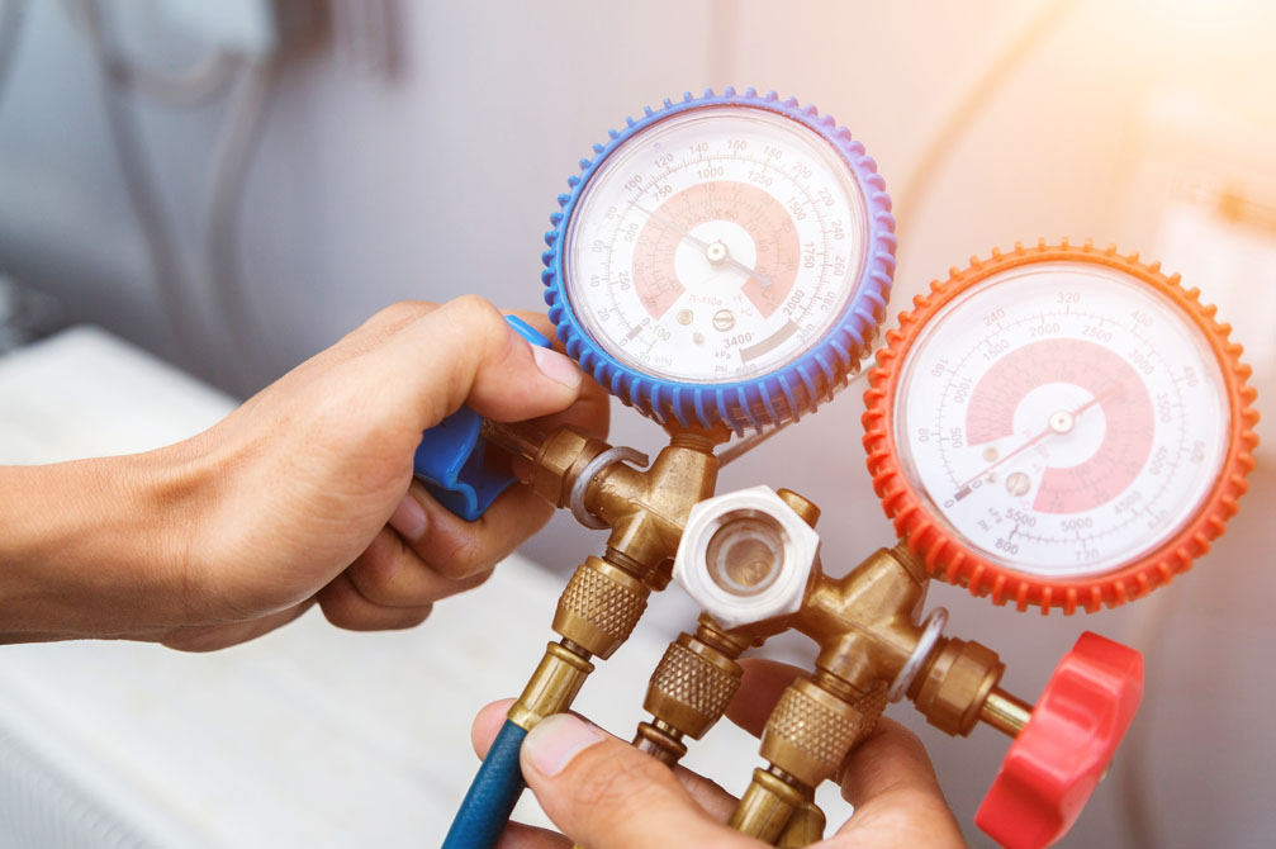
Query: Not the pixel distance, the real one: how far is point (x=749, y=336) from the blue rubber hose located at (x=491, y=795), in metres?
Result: 0.105
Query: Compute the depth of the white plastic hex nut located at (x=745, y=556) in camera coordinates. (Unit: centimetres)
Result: 31.3
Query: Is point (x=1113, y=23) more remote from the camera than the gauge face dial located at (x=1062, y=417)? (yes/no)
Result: Yes
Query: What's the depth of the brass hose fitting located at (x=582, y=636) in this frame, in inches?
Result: 12.6
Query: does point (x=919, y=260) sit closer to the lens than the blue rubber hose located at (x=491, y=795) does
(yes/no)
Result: No
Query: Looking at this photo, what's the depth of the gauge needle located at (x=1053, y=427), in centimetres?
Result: 30.2
